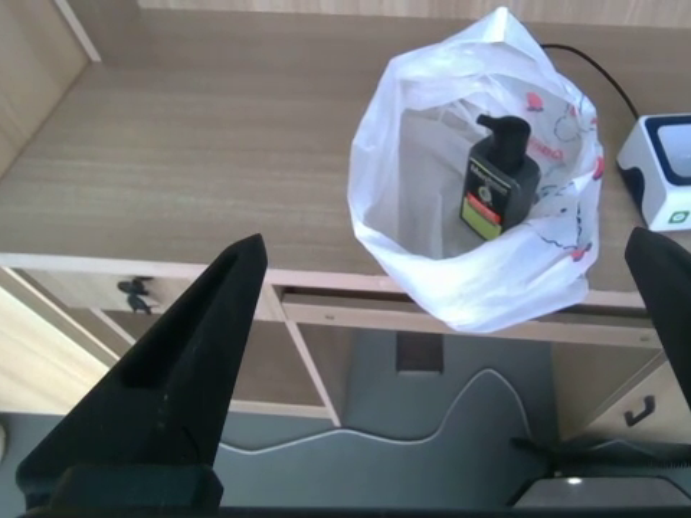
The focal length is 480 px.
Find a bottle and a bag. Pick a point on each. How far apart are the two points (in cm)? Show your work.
Bottle: pixel (504, 171), depth ≈ 41.3 cm
Bag: pixel (488, 285), depth ≈ 38.3 cm
Gap in the image plane ≈ 9.9 cm
Depth gap = 41.3 - 38.3 = 3.0 cm
Distance = sqrt(gap in the image plane^2 + depth gap^2) = sqrt(9.9^2 + 3.0^2) = 10.3 cm
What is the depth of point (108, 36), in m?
0.665
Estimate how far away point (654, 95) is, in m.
0.629
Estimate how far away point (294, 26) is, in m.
0.707
